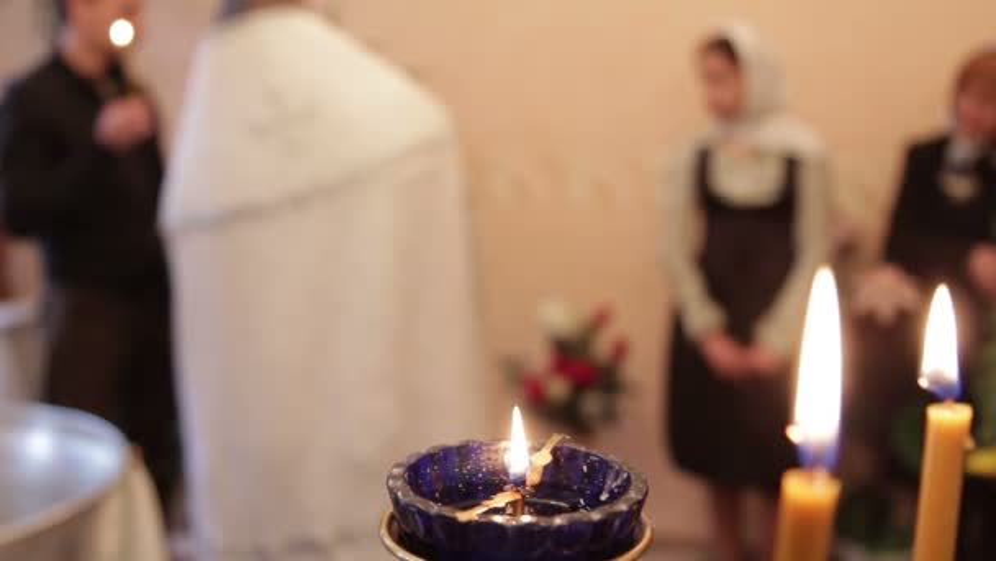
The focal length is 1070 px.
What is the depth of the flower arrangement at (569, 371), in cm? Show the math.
Edges: (570, 307), (570, 433)
Physical size ≈ 30.6 cm
Size in pixels = 433 - 307 = 126 px
Distance from the camera = focal length × physical size / size in pixels = 1070 × 30.6 / 126 = 259.9 cm
